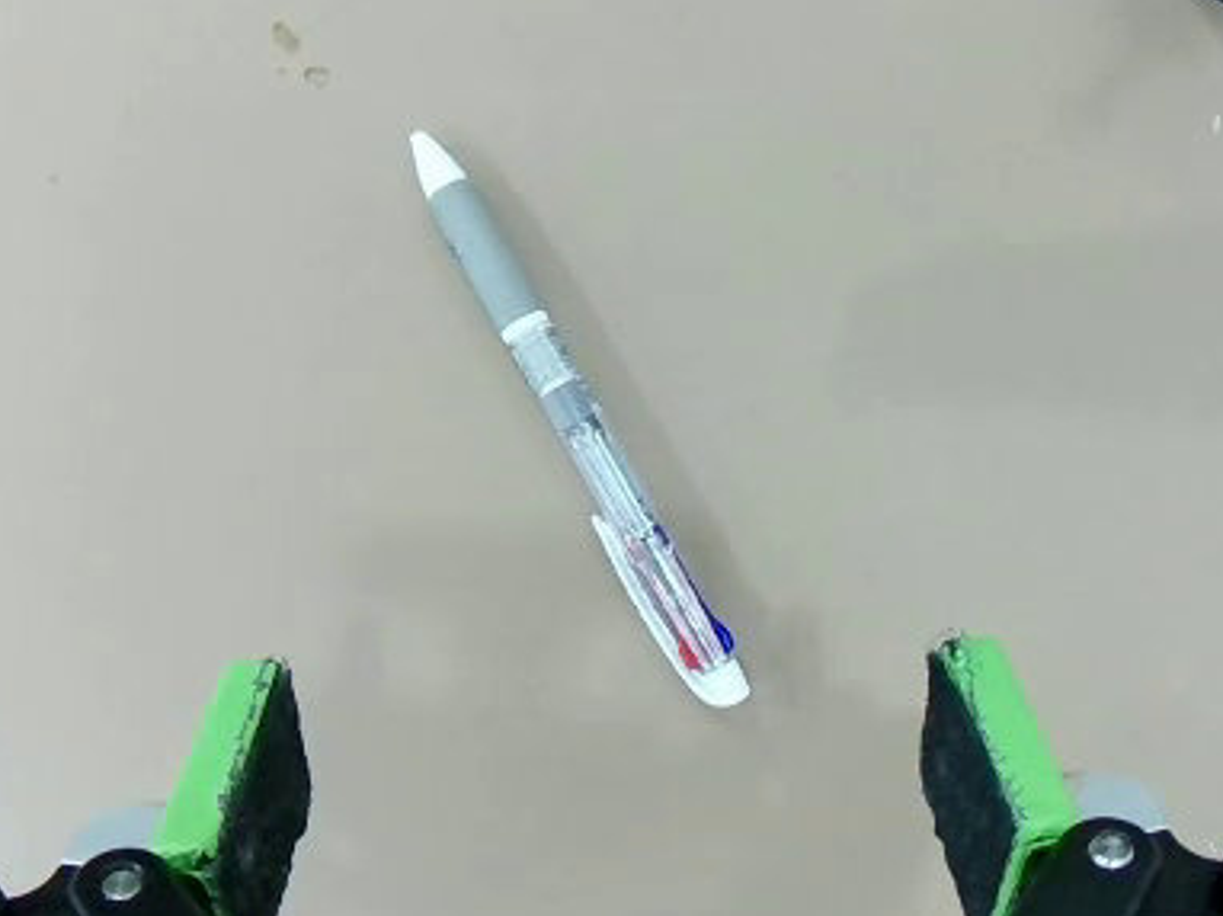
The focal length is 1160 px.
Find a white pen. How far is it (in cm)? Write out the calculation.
Pixel: (571, 417)
Endpoints: (410, 142), (732, 707)
Span in the image = sqrt((732 - 410)^2 + (707 - 142)^2) = 650 px
Actual span: about 14.1 cm
Distance from the camera = focal length * actual span / span in the image = 1160 * 14.1 / 650 = 25.2 cm
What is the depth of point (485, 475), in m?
0.25
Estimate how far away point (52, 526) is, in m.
0.27
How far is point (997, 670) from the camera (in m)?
0.13
